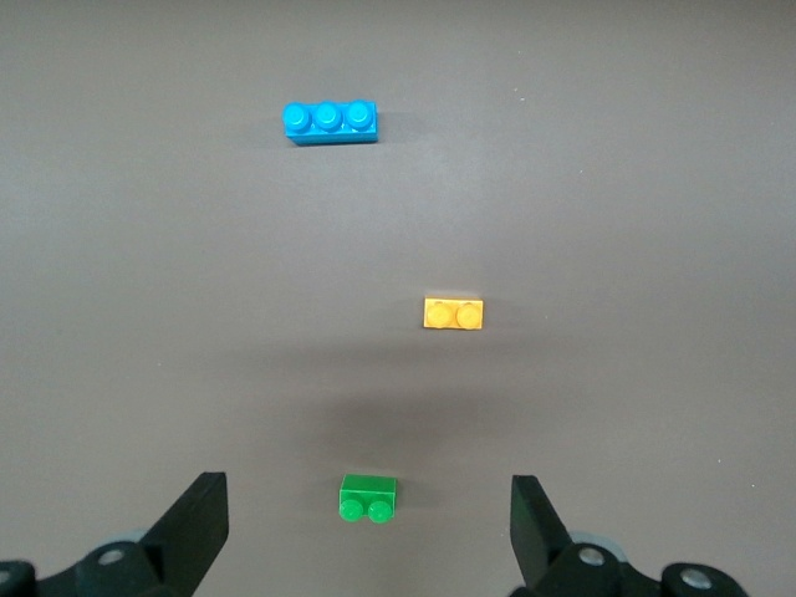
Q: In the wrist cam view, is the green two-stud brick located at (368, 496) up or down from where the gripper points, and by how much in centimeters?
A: Nudge it 19.0 cm down.
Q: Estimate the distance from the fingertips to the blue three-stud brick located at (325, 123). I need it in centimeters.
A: About 40.8 cm straight-line.
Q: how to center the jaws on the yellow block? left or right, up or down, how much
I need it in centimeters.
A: Translate 5.4 cm to the right and 2.1 cm up.
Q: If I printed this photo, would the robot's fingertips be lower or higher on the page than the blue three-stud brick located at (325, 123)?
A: In the photo, the robot's fingertips appear lower than the blue three-stud brick located at (325, 123).
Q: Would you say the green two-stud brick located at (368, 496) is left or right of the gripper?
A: I'd say left.
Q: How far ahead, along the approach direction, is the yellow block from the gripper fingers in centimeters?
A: Approximately 35.2 cm.
